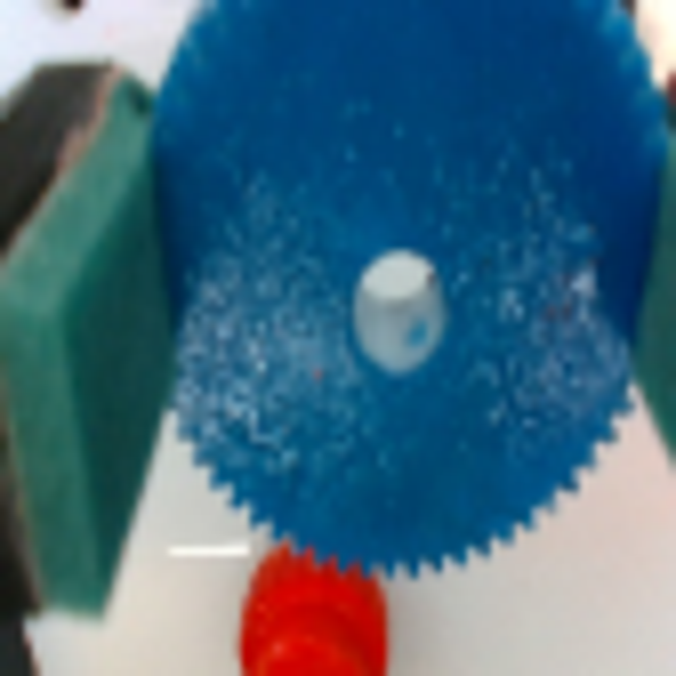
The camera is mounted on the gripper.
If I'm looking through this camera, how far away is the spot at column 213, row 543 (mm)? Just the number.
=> 316
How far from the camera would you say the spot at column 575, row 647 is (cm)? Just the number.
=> 34.5
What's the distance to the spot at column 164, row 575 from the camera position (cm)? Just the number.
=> 32.4
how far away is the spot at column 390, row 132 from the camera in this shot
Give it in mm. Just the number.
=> 86
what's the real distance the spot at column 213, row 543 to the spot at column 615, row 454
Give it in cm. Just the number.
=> 21.9
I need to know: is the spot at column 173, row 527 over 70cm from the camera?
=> no
